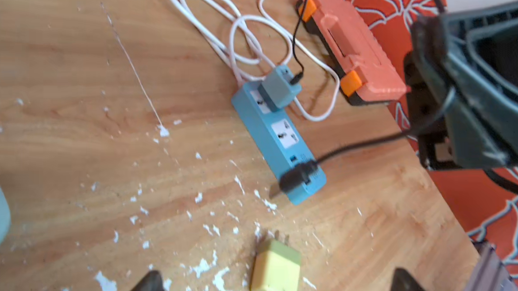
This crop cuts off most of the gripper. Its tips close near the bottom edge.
The horizontal offset in the image from the tool tip to the blue power strip is 0.004 m left.
Distance from the fingertips to the yellow plug adapter: 0.204 m.
The gripper's remaining advance to be level with the blue power strip is 0.267 m.
